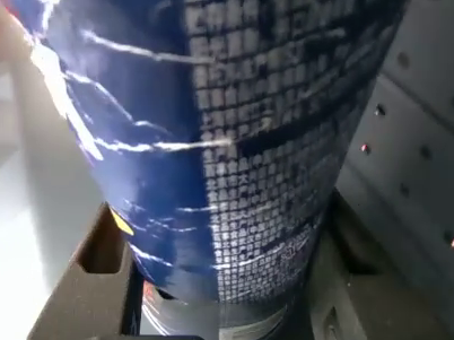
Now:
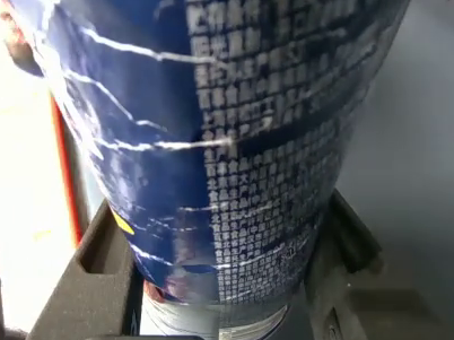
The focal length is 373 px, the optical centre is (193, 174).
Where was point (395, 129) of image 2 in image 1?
hidden
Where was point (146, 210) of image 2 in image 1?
on the gripper
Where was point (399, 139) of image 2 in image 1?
hidden
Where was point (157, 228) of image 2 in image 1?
on the gripper
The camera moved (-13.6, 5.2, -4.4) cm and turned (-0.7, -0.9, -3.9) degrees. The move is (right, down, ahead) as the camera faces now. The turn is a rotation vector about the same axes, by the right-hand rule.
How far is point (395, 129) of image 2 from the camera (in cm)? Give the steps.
Match in image 1: hidden, so can't triangulate
Depth by eye: about 23.6 cm
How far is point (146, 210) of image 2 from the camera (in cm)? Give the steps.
Match in image 1: it moves with the camera, so can't triangulate
Depth by eye: about 6.4 cm
